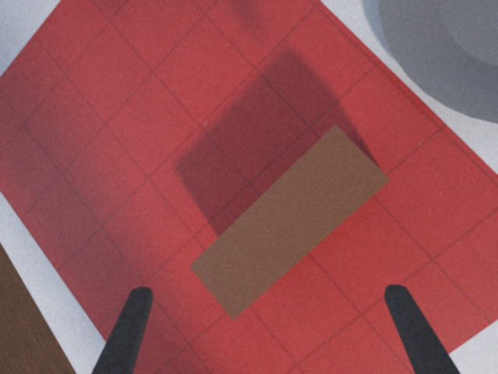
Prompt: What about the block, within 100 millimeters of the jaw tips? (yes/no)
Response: yes

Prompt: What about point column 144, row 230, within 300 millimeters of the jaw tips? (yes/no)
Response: yes

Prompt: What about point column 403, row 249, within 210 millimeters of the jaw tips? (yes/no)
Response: yes

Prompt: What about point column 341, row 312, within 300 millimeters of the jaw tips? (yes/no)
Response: yes

